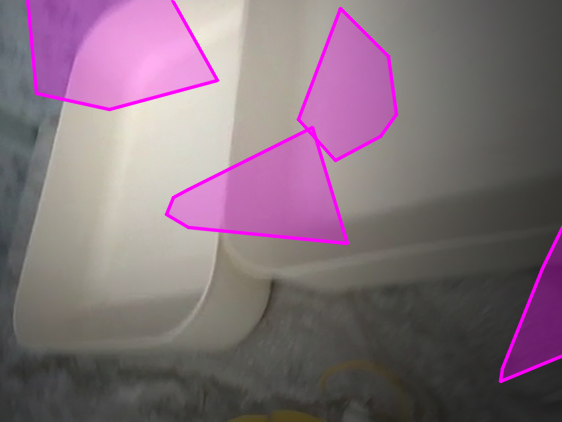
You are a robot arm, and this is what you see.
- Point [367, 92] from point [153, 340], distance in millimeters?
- About 242mm.
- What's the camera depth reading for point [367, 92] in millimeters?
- The depth is 423mm.
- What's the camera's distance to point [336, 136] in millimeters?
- Estimated at 424mm.
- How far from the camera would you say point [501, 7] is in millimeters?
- That's 377mm.
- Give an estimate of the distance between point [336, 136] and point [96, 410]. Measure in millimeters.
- The distance is about 327mm.
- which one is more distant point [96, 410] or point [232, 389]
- Point [96, 410] is farther.
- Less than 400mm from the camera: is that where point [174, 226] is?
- no
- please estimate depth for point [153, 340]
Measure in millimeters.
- Looks like 356mm.
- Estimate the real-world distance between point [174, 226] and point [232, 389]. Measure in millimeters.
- My estimate is 173mm.
